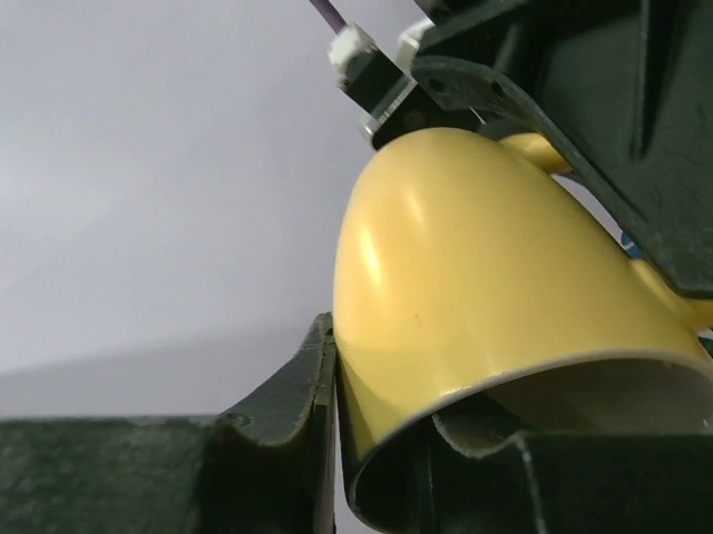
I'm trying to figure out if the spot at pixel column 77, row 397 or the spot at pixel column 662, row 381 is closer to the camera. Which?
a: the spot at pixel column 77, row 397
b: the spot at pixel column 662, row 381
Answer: b
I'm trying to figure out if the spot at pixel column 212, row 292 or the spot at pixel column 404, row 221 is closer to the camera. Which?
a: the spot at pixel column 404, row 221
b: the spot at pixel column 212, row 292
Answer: a
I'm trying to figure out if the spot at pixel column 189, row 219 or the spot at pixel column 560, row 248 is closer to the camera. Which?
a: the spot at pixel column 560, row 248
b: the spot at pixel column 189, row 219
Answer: a
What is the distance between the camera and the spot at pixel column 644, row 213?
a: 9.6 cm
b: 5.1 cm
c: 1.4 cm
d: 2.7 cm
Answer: a
